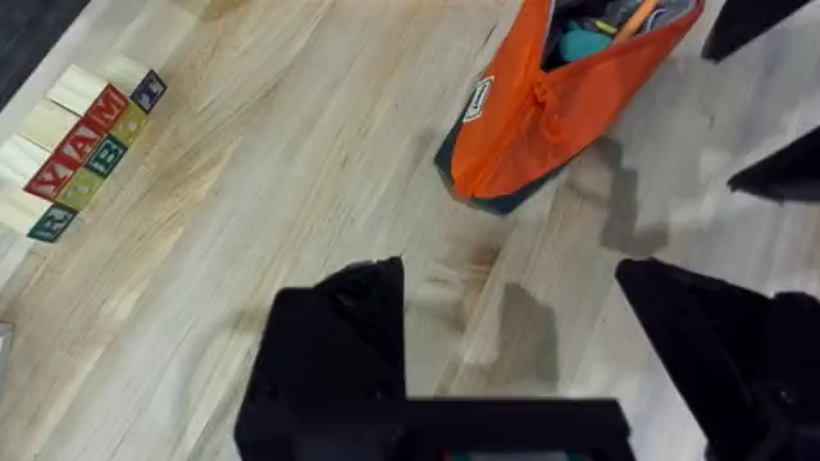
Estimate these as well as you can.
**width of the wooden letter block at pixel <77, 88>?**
1 inch

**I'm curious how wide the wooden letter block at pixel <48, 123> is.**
1 inch

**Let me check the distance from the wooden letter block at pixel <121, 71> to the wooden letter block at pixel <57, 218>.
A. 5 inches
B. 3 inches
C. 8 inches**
A

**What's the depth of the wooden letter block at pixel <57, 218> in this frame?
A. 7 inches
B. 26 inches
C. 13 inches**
C

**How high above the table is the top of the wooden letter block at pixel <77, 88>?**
2 inches

